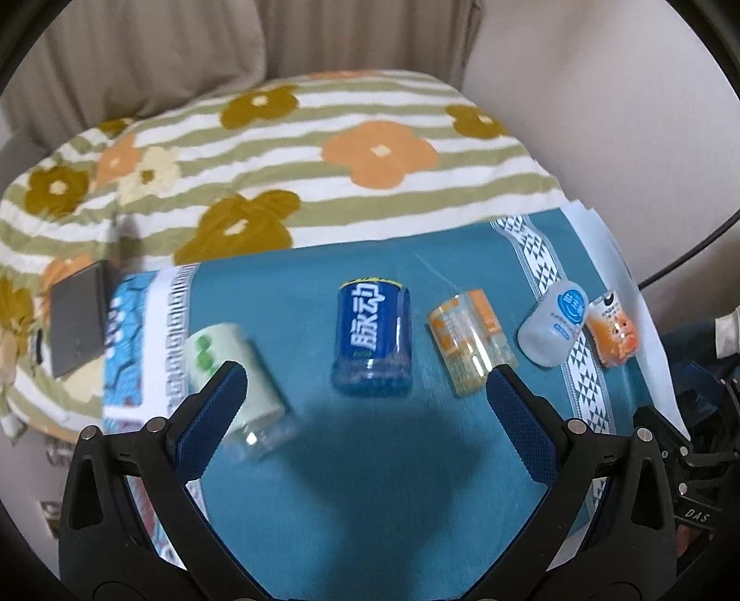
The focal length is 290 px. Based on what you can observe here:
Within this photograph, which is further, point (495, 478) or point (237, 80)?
point (237, 80)

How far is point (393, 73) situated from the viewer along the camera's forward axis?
95.6 centimetres

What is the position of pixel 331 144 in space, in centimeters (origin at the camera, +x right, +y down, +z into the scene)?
(-9.5, -35.8, 66.8)

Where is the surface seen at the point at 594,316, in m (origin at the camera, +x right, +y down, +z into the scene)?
(0.260, 0.038, 0.249)

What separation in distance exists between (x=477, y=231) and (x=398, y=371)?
0.233m

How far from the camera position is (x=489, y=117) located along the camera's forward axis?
80.0 cm

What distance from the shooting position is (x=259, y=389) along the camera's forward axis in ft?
0.622

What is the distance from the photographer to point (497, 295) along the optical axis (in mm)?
295

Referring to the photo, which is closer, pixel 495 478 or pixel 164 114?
pixel 495 478

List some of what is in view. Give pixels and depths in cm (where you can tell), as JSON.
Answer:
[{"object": "blue cup", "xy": [372, 341], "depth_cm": 20.1}, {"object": "orange-clear cup", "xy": [469, 340]}, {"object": "striped flowered quilt", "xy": [300, 153], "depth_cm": 64.8}, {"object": "teal cloth", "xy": [370, 485], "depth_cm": 20.0}, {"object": "white-blue cup", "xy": [553, 328], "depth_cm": 21.7}, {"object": "white-green cup", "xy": [258, 383], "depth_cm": 19.4}]

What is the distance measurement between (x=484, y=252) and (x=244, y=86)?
1036mm

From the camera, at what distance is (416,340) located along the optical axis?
0.267 meters

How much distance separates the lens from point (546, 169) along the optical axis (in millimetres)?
814

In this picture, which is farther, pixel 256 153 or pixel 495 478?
pixel 256 153

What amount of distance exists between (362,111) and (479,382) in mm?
816

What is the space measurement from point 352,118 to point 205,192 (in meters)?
0.457

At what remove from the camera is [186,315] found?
258 mm

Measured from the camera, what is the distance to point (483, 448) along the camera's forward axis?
0.218 metres
